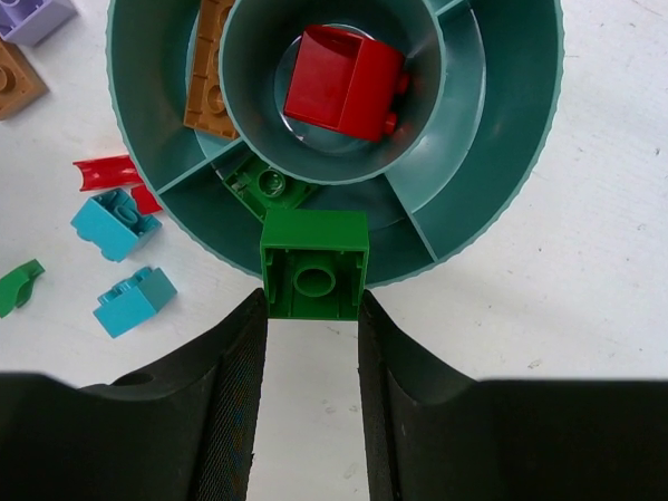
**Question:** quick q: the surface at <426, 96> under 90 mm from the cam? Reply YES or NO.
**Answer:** NO

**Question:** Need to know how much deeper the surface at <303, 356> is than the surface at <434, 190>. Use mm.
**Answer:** Approx. 61 mm

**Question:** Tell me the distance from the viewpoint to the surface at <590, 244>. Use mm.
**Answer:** Approx. 256 mm

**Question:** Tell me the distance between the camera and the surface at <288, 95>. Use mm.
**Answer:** Approx. 156 mm

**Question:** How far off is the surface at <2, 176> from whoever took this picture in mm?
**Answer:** Approx. 247 mm

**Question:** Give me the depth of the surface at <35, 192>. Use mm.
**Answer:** Approx. 250 mm

